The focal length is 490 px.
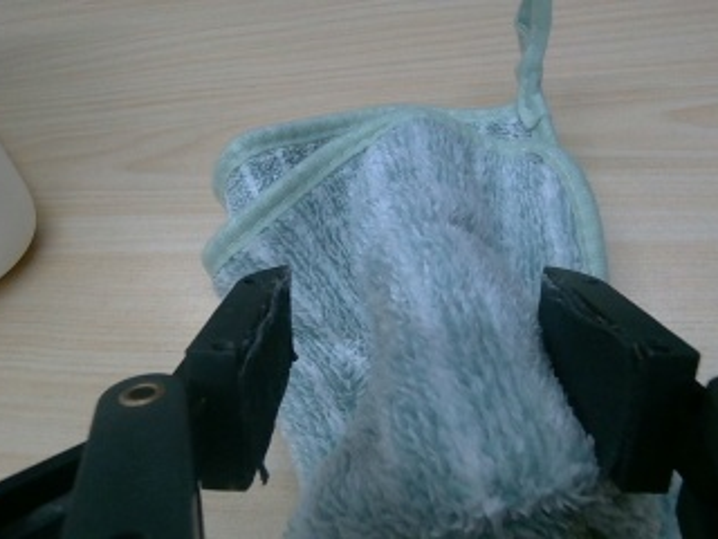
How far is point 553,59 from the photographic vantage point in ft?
0.75

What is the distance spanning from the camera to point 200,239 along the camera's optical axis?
7.85 inches

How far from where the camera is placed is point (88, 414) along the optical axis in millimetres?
161

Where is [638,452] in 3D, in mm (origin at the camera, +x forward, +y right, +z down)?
(66, 39, 25)

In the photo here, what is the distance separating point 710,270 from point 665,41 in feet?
0.43

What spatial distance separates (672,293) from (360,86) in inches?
6.56

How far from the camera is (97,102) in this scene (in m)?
0.28

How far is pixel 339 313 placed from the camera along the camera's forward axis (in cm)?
14.0

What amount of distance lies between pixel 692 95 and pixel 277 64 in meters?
0.20

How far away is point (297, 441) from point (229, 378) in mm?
57

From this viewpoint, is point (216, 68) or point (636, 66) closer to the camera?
point (636, 66)

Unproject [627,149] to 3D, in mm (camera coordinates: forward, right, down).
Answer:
(186, 105, -47)

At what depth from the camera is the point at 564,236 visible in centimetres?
13.3

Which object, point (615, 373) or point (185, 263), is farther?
point (185, 263)

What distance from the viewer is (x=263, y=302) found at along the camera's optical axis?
8.5 centimetres

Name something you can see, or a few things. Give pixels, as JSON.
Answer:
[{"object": "green-grey cloth", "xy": [413, 326]}]

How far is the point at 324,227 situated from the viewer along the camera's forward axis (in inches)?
5.69
